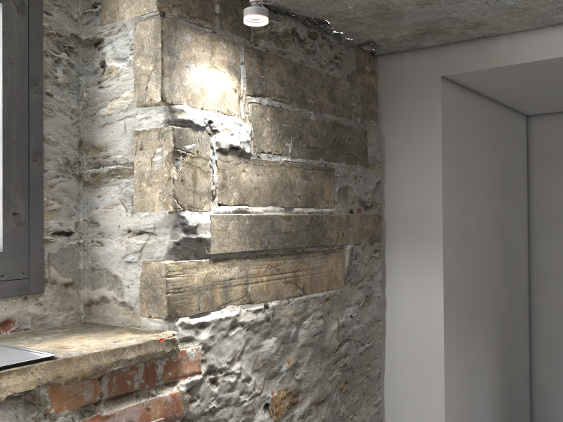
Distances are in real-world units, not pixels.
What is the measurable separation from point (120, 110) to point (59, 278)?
1.80 feet

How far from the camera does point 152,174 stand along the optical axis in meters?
1.89

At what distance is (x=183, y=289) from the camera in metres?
1.88

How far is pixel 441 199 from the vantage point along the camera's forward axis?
277cm

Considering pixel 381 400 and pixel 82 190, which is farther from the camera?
pixel 381 400

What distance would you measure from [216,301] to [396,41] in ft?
4.68

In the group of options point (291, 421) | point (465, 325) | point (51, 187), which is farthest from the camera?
point (465, 325)

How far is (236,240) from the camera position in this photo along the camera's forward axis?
6.75ft

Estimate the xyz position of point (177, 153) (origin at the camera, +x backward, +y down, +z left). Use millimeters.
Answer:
(-1866, -167, 304)

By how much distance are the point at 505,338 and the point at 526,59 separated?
5.29 ft

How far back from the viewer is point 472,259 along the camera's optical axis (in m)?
3.06

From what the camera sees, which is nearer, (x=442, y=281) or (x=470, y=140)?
(x=442, y=281)

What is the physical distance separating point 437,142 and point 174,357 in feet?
5.10

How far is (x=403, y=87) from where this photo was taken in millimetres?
2877

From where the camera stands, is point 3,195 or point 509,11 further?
point 509,11

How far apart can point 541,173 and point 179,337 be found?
2777 mm

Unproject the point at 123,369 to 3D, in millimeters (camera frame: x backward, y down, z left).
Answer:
(-1672, 415, 415)

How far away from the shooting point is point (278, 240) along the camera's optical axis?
2244 mm

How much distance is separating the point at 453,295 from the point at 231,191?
1304 millimetres

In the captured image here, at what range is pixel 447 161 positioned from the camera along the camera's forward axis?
2.81 meters

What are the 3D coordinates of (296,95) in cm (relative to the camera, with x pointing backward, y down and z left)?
(-237, -43, -6)

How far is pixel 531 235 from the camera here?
3.86 metres

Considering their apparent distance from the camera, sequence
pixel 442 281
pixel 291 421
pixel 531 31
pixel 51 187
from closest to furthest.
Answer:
pixel 51 187 → pixel 291 421 → pixel 531 31 → pixel 442 281
